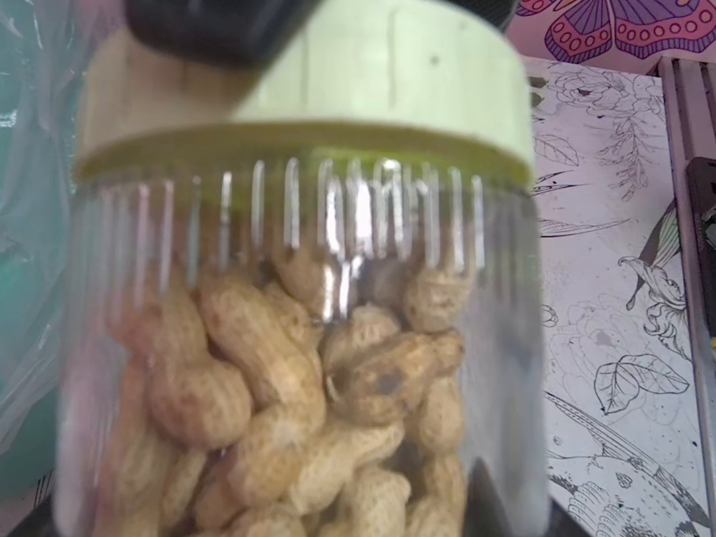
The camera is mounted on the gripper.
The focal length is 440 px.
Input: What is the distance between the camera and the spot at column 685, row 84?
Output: approx. 58.2 centimetres
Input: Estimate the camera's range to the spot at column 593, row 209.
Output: approx. 45.1 centimetres
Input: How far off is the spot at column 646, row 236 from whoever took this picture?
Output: approx. 43.4 centimetres
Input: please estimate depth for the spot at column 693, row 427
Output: approx. 33.3 centimetres
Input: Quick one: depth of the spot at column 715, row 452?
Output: approx. 32.4 centimetres
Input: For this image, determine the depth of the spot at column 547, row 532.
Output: approx. 7.8 centimetres
